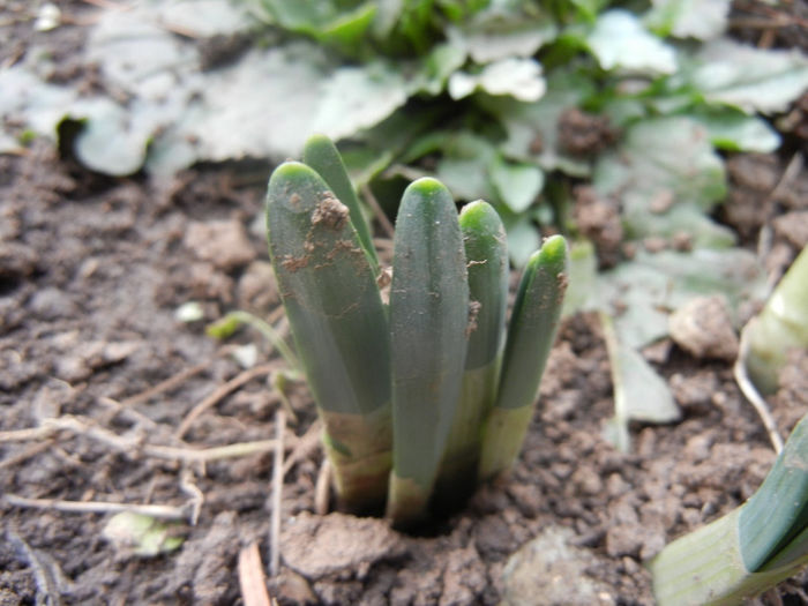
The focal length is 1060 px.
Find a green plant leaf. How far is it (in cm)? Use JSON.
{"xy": [426, 341], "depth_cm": 16.2}
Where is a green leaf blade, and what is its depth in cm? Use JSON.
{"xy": [333, 328], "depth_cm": 16.4}
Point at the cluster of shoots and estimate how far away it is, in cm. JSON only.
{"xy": [412, 341], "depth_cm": 16.2}
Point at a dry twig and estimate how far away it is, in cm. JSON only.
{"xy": [101, 507], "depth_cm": 19.8}
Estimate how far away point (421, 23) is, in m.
0.285
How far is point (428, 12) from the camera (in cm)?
28.1
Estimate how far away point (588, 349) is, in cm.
24.9
